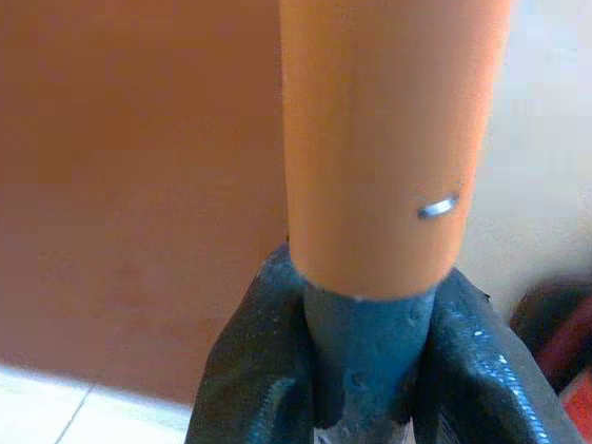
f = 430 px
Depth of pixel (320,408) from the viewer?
7 centimeters
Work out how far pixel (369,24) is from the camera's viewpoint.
5 centimeters
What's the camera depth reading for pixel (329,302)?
6 centimeters
